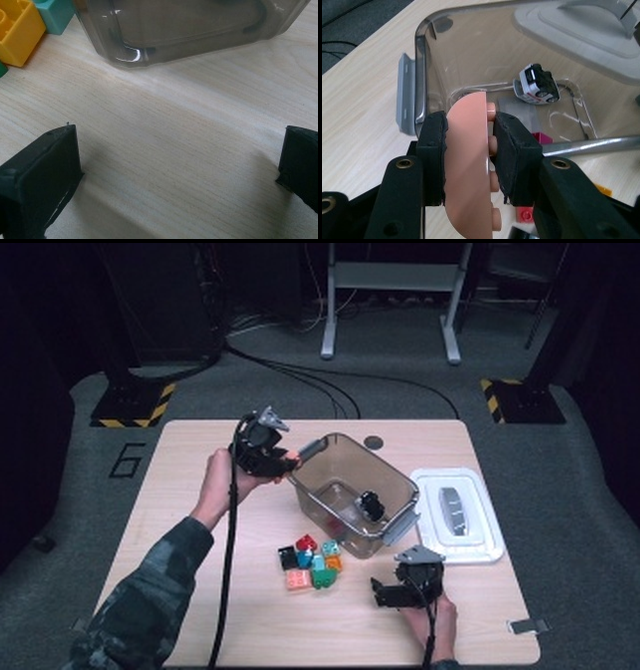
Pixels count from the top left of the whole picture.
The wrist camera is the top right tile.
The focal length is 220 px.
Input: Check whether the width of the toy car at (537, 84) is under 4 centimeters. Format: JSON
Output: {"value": false}
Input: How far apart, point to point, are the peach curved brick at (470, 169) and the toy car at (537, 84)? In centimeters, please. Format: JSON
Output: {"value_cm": 20.3}
